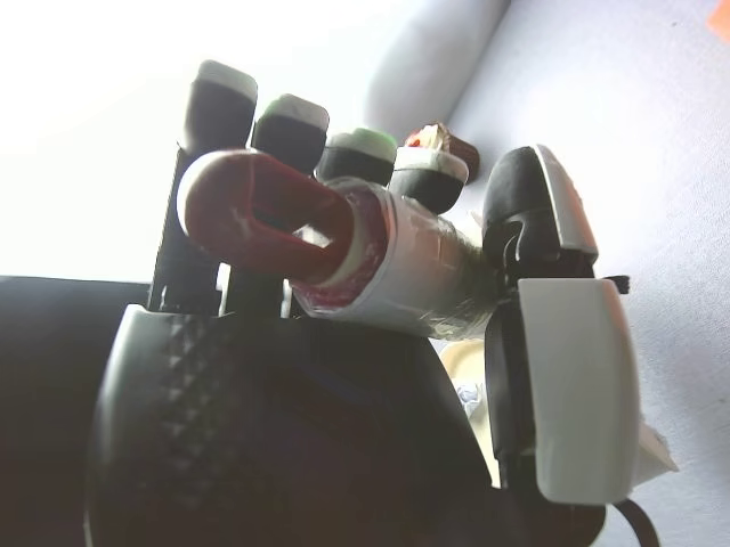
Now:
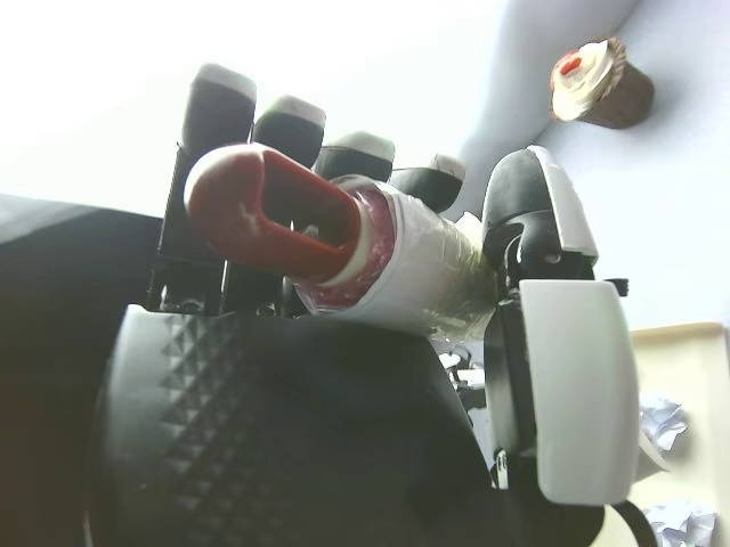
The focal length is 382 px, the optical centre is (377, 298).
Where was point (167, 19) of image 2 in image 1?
[65, 95]
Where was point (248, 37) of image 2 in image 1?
[145, 108]
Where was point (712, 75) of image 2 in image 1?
[514, 144]
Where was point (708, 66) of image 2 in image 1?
[512, 136]
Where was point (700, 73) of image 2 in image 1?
[508, 141]
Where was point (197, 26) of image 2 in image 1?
[96, 101]
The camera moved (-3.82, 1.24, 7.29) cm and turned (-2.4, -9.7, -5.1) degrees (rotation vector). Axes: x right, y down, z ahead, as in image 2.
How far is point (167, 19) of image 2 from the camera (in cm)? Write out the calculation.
Same point in image 1: (65, 95)
Lens distortion: too large to triangulate
Depth by eye ≈ 36.6 cm
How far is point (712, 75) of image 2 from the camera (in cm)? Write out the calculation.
Same point in image 1: (514, 144)
Lens distortion: too large to triangulate
Depth by eye ≈ 27.7 cm
